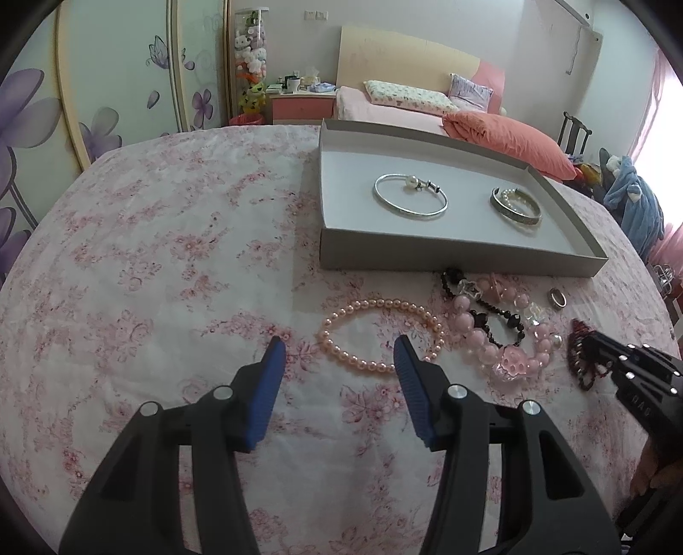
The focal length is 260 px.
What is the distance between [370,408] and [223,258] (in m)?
0.134

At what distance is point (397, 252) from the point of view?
0.159 metres

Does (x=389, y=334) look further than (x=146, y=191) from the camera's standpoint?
No

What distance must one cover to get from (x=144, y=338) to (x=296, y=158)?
0.233 metres

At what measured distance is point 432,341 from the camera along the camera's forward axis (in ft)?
0.481

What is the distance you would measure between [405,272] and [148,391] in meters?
0.180

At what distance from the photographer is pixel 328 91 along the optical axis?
1.543 metres

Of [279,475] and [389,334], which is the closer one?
[279,475]

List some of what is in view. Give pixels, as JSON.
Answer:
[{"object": "pink pearl bracelet", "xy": [380, 337]}]

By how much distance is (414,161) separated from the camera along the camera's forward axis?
0.288 m

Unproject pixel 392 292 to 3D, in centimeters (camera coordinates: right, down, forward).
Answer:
(3.3, 0.9, 16.6)

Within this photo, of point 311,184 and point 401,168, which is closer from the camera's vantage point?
point 311,184

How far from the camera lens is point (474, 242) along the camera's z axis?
153 millimetres

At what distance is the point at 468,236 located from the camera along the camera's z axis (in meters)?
0.211

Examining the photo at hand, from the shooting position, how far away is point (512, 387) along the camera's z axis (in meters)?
0.128

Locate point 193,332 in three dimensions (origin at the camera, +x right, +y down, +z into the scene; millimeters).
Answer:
(-86, 32, 133)

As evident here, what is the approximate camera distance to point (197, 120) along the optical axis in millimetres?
1235

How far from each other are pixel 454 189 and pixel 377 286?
6.71 inches
